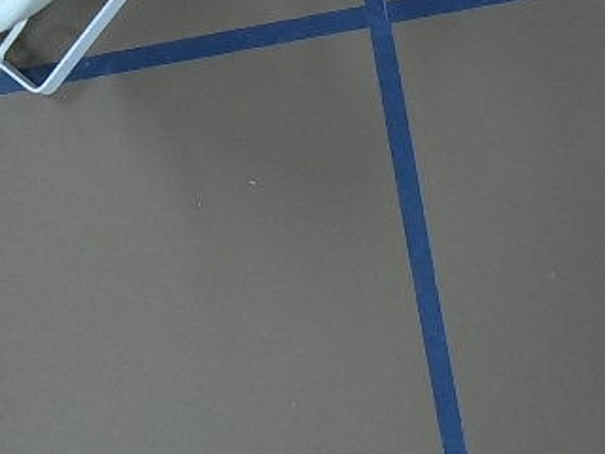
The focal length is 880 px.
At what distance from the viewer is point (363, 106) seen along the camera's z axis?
0.388 meters

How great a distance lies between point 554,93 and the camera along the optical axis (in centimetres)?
38.3

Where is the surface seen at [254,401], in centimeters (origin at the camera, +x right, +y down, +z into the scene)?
(-2.2, 7.8, 40.0)

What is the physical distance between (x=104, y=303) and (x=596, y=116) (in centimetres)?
23.4

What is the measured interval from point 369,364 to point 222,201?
0.098 m

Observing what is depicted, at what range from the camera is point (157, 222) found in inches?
15.65

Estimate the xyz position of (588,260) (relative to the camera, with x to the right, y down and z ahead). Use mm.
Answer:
(125, 14, 386)

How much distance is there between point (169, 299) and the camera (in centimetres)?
39.9

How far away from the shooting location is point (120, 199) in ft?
1.305

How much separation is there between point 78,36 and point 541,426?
0.269 metres

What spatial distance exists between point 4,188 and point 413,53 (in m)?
0.195

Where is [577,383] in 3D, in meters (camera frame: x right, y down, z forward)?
(0.120, 0.068, 0.390)

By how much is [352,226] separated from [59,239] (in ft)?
0.437

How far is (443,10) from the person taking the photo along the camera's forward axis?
0.383 meters

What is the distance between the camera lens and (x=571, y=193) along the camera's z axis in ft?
1.263

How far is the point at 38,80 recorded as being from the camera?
39.6cm

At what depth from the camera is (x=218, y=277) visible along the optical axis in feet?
1.304

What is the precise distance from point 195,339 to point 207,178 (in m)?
0.073
